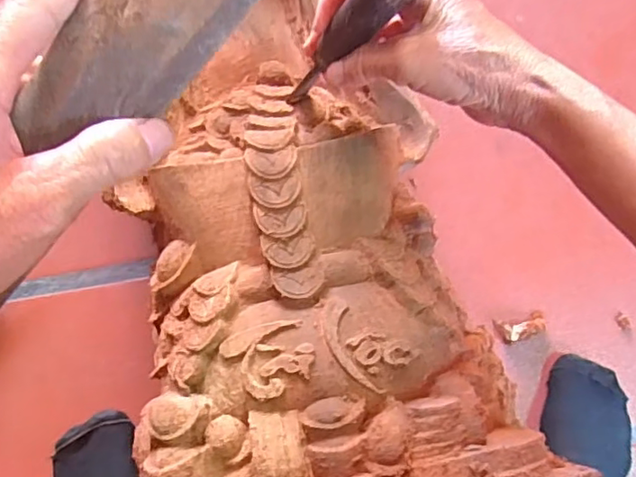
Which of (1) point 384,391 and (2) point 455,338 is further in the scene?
(2) point 455,338

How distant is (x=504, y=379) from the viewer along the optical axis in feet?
1.399

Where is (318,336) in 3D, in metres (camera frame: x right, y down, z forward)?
(0.000, 0.062, 0.365)

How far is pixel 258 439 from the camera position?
1.139 feet

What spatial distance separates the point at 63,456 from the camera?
1.678ft

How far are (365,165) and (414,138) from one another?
8.0 centimetres

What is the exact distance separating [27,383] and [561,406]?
50.8cm

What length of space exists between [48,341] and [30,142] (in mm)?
386

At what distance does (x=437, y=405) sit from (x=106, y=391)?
0.327m

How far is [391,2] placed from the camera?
0.331 meters

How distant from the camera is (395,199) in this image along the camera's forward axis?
0.445 meters

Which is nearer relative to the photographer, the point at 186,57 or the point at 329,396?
the point at 186,57

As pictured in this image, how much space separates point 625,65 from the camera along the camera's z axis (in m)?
0.655

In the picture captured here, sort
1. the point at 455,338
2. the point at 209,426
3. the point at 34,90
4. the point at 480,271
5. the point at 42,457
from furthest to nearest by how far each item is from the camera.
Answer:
the point at 480,271
the point at 42,457
the point at 455,338
the point at 209,426
the point at 34,90

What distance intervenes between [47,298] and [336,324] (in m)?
0.326

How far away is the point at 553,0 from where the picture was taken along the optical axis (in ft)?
2.225

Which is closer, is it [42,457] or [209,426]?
[209,426]

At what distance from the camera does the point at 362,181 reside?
1.351 feet

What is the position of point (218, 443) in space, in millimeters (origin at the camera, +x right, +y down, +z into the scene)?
(-62, 128, 351)

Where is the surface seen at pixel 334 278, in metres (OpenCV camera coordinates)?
(0.010, 0.028, 0.389)

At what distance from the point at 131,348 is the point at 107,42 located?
39.0 cm

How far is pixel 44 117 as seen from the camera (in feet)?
0.707

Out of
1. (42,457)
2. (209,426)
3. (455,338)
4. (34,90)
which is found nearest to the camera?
(34,90)
